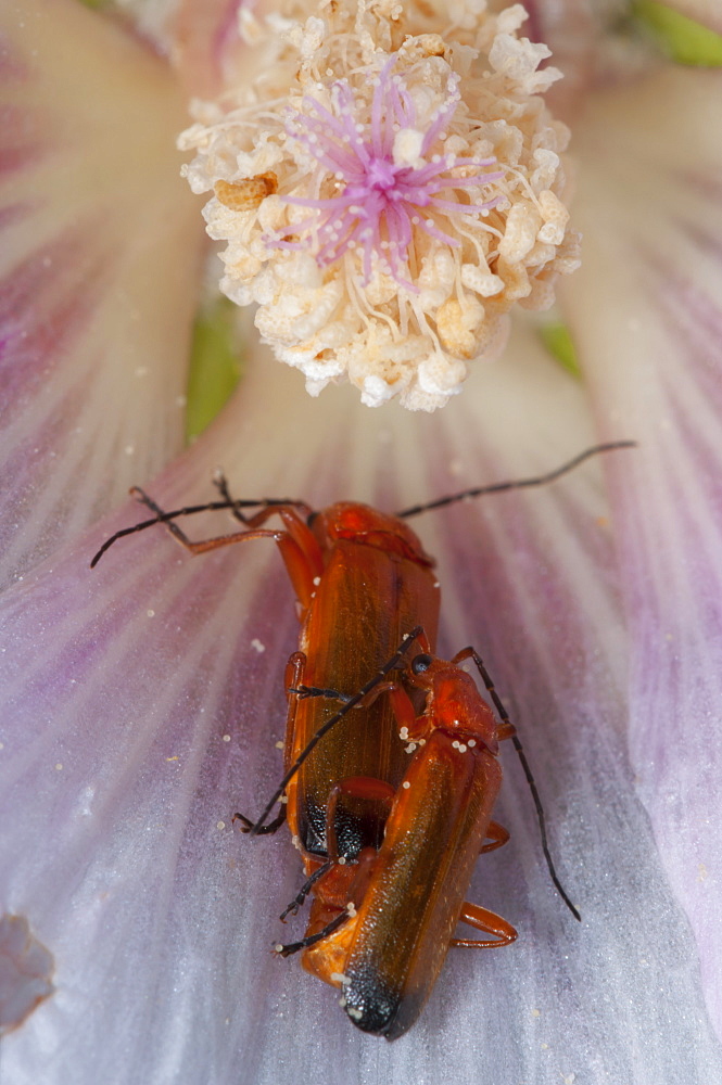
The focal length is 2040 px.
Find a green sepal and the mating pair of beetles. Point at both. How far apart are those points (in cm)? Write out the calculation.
Green sepal: pixel (212, 365), depth ≈ 5.3 cm
Mating pair of beetles: pixel (379, 750), depth ≈ 4.7 cm
Offset in the image plane ≈ 1.0 cm
Depth offset = 5.3 - 4.7 = 0.6 cm
Total distance = √(offset in the image plane² + depth offset²) = √(1.0² + 0.6²) = 1.2 cm
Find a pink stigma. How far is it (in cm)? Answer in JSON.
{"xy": [377, 177], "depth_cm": 4.6}
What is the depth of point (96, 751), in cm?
4.5
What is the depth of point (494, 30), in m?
0.049
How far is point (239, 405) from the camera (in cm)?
5.2
